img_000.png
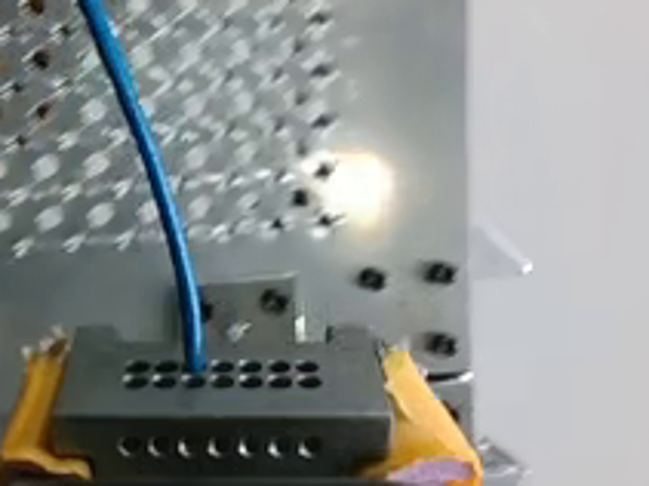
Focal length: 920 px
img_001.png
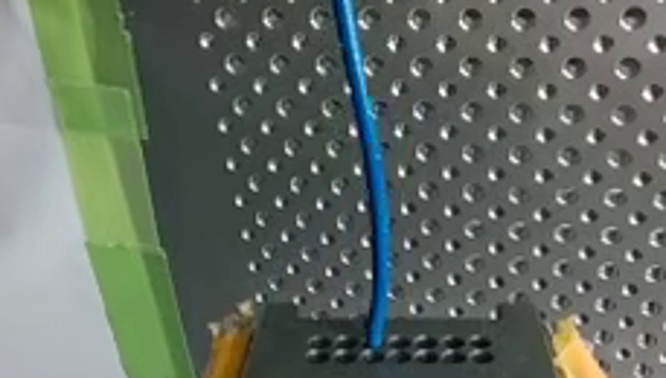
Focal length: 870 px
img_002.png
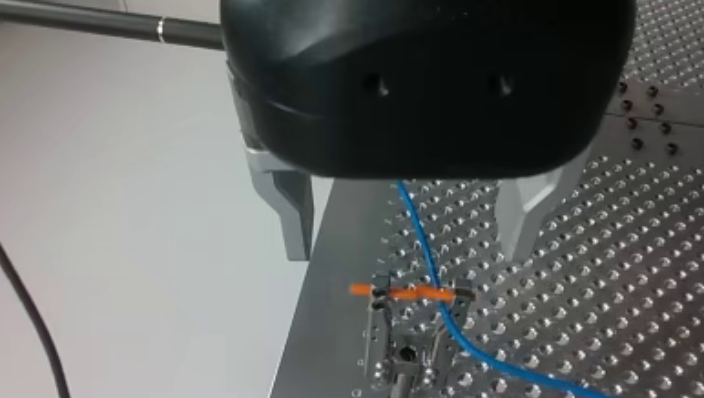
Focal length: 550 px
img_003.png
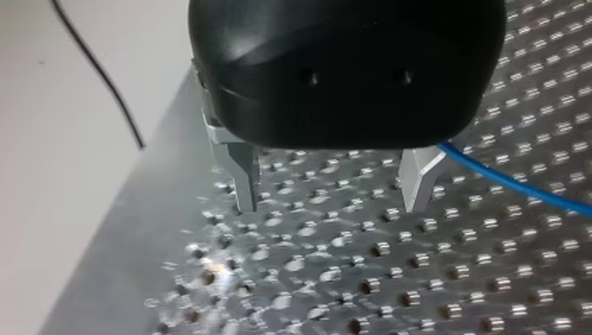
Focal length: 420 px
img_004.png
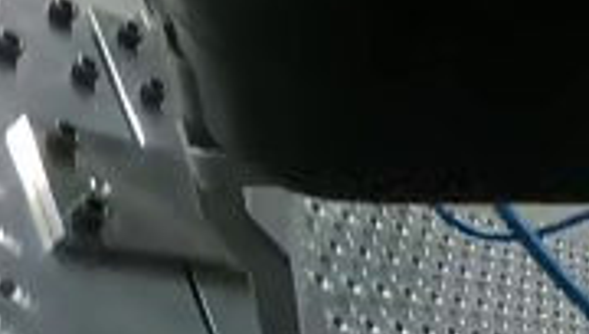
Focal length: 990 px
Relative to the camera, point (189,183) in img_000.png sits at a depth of 36.2 centimeters.
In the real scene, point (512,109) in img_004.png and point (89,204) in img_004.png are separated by 24.7 centimeters, point to point.
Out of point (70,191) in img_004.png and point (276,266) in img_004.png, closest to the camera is point (276,266) in img_004.png.
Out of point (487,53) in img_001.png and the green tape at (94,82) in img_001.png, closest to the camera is point (487,53) in img_001.png.
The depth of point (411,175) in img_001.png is 38.6 centimeters.
